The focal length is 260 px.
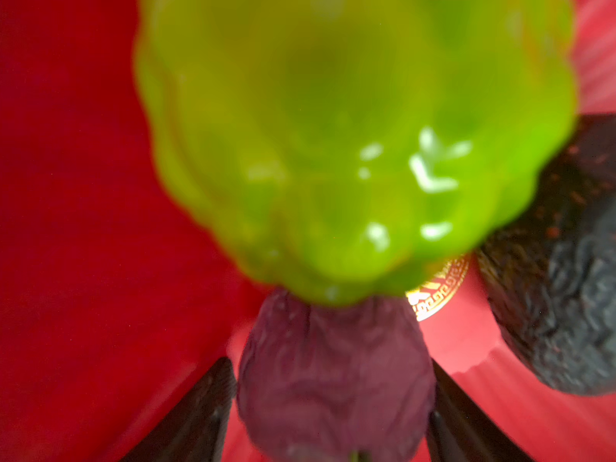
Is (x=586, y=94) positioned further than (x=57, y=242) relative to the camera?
Yes

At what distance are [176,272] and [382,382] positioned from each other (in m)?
0.07

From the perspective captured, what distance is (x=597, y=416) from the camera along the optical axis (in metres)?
0.10

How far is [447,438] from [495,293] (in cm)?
4.9

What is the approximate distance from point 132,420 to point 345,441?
0.206 ft

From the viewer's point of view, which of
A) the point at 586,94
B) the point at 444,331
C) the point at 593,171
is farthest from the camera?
the point at 444,331

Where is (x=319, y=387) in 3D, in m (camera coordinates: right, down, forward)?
(0.003, 0.038, 0.068)

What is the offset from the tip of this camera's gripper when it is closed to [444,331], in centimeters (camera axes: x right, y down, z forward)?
(5.9, -0.5, 2.2)

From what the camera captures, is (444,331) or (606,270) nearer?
(606,270)

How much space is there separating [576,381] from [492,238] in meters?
0.05

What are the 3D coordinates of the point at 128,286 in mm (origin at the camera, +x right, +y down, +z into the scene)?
(-52, 15, 79)

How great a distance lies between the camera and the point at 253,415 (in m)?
0.07

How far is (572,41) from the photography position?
7.8 centimetres

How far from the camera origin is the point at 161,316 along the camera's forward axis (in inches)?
3.38

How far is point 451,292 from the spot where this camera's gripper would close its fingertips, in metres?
0.07

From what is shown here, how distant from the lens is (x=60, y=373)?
6.9 centimetres

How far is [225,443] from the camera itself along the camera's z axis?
0.10 m

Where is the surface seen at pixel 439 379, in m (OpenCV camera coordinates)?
(0.041, 0.043, 0.079)

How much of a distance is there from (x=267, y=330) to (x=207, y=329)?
31 mm

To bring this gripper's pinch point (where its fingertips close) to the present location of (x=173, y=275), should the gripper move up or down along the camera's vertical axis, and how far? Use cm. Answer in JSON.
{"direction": "up", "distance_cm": 3.6}

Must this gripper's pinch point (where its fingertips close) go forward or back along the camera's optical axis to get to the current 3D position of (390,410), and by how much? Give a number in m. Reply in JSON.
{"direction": "back", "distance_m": 0.030}

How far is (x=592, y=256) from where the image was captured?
0.194 feet

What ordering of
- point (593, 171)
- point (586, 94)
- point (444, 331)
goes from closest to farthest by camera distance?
point (593, 171) → point (586, 94) → point (444, 331)

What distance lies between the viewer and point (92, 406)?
72mm

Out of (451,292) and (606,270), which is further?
(451,292)

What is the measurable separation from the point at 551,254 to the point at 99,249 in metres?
0.12

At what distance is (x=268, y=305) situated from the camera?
84mm
